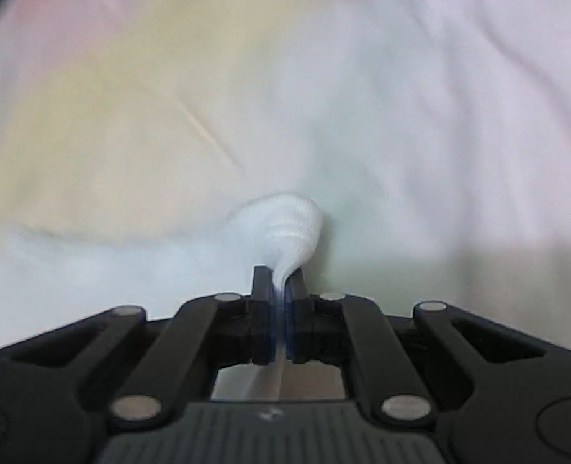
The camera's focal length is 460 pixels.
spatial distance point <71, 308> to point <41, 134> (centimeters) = 17.6
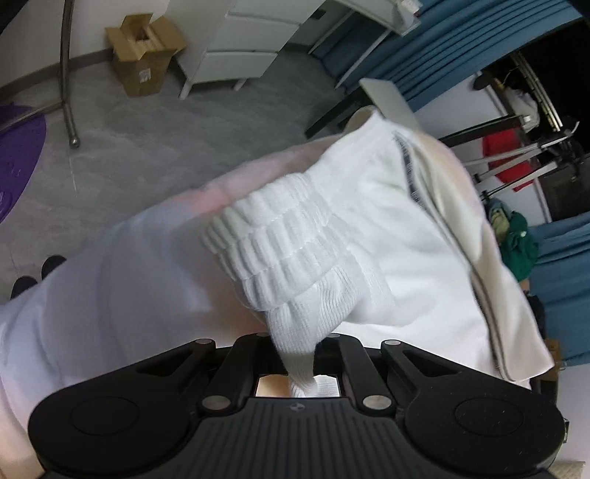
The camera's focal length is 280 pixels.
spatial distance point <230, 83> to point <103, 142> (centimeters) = 69.9
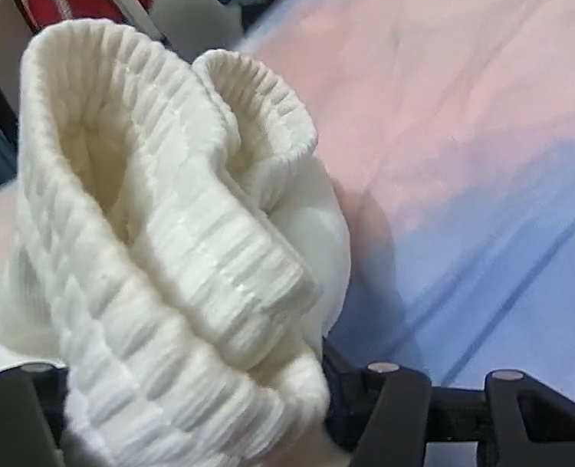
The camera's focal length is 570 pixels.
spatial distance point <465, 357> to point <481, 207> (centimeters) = 8.0
